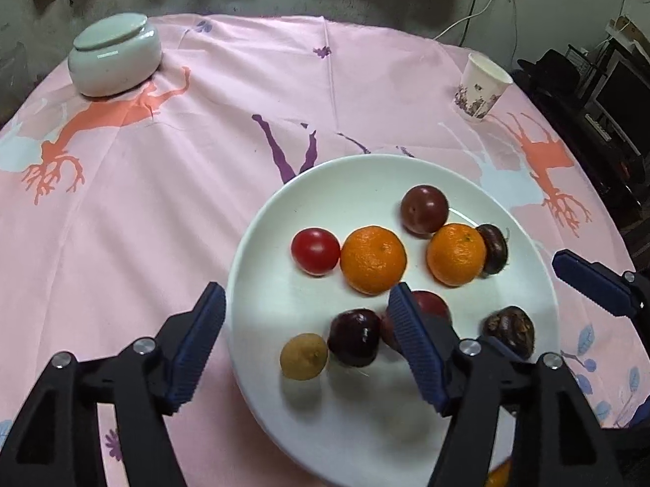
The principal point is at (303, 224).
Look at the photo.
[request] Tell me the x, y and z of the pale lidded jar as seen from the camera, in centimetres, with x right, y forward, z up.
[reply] [-23.2, 28.5, 18.3]
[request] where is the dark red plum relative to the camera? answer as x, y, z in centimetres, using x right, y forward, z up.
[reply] [8.8, 21.8, -0.2]
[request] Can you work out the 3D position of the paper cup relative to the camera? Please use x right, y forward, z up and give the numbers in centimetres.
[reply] [23.4, 33.4, 16.0]
